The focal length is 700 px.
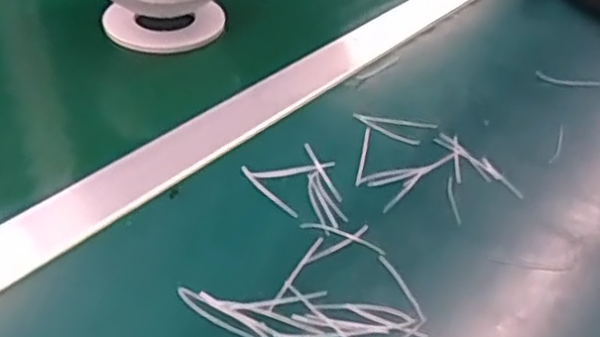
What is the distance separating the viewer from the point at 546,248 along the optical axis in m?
0.403

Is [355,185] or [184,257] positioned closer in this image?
[184,257]

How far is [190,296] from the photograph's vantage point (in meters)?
0.366

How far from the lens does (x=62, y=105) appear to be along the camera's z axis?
97.5 cm

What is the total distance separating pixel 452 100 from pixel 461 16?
0.433 ft

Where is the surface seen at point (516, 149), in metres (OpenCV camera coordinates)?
(0.151, -0.013, 0.476)

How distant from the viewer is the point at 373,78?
0.519m

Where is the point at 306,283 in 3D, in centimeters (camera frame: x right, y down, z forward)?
(0.4, 6.0, 37.3)

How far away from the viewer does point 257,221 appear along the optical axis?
409 millimetres

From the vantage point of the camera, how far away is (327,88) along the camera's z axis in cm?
51.2

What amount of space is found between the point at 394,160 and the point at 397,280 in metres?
0.101

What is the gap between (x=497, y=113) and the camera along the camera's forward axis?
20.06 inches

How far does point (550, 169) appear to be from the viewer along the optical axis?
458mm

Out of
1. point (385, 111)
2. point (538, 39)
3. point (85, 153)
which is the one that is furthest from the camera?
point (85, 153)

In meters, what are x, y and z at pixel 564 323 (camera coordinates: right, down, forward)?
(0.140, 0.082, 0.364)

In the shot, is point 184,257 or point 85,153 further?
point 85,153

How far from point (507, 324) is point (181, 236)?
0.180 metres

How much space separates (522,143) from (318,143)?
14.7cm

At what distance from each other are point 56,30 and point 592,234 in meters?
0.707

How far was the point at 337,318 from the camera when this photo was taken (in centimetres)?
35.8

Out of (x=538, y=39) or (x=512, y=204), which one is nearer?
(x=512, y=204)

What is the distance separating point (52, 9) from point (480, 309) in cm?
69.0

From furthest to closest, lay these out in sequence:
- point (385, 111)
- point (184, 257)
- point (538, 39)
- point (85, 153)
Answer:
1. point (85, 153)
2. point (538, 39)
3. point (385, 111)
4. point (184, 257)
